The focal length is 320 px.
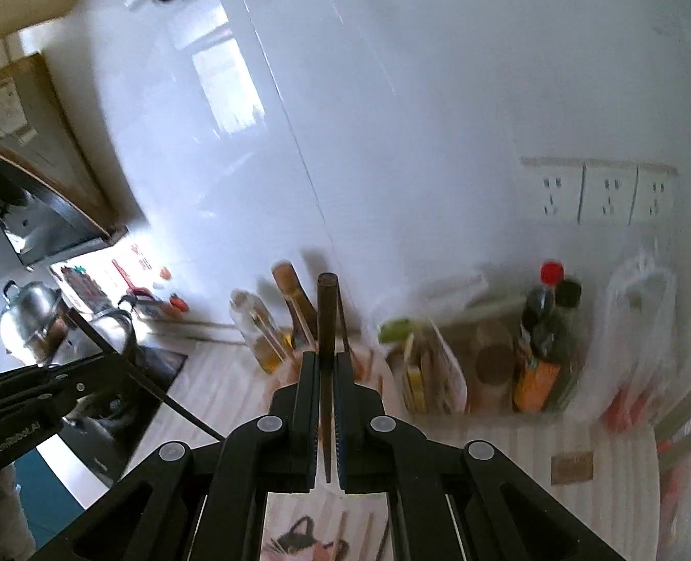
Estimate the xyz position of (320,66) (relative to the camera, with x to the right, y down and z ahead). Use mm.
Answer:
(-24, -233, 288)

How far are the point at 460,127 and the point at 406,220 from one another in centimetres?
14.3

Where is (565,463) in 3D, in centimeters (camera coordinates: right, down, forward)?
(32.7, 26.5, 32.1)

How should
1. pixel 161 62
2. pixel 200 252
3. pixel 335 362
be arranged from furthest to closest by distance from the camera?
pixel 200 252 > pixel 161 62 > pixel 335 362

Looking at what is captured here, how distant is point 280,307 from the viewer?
0.588 meters

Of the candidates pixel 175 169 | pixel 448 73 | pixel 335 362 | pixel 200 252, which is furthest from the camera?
pixel 200 252

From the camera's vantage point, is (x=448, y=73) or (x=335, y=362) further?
(x=448, y=73)

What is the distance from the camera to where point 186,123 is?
0.364m

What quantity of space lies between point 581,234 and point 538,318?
130mm

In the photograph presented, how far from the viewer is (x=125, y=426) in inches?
21.65

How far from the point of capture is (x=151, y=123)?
1.215 feet

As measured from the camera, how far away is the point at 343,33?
257 mm

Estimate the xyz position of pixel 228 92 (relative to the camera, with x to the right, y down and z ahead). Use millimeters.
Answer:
(-143, -236, 325)

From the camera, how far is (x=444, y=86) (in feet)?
0.904

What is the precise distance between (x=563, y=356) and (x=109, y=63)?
2.464 feet

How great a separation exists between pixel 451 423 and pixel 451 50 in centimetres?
49.5

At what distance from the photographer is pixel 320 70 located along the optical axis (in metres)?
0.291

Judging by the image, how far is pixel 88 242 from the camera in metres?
0.467

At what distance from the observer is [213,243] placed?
51.3cm

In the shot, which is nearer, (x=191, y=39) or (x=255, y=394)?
(x=191, y=39)

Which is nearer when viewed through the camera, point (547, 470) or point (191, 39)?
point (191, 39)

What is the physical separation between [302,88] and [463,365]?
408 mm

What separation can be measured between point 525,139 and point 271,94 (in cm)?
29.7
